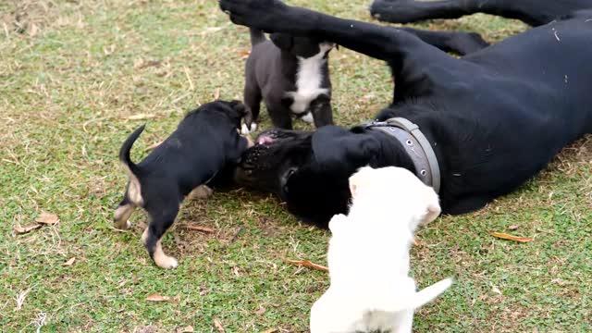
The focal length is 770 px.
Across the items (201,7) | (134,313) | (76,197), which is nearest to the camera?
(134,313)

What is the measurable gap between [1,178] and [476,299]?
2.41 meters

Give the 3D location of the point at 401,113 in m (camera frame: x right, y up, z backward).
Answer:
(0.51, 0.26, -3.75)

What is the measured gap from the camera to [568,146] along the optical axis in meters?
4.06

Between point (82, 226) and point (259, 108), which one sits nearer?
point (82, 226)

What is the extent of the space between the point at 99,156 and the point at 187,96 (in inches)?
27.6

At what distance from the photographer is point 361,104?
4469 mm

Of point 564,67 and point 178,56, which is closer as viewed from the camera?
point 564,67

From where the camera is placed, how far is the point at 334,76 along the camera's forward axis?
4.69 m

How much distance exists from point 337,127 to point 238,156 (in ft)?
1.62

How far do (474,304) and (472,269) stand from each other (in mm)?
219

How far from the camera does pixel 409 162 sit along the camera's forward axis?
11.3 ft

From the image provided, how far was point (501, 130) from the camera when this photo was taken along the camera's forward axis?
364 cm

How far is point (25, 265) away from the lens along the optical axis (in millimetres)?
3393

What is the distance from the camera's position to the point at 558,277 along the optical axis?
3.28m

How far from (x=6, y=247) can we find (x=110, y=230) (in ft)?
1.53

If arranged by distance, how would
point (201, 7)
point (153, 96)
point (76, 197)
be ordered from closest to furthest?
point (76, 197)
point (153, 96)
point (201, 7)

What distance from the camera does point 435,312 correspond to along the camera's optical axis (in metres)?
3.13

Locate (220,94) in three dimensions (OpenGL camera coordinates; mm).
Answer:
(-441, 420, -4531)

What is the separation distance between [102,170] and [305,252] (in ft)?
3.95

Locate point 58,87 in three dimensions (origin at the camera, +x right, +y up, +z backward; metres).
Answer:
(-1.42, 0.47, -4.62)

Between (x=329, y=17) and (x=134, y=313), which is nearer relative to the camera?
(x=134, y=313)

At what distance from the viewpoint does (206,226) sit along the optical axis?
11.8ft
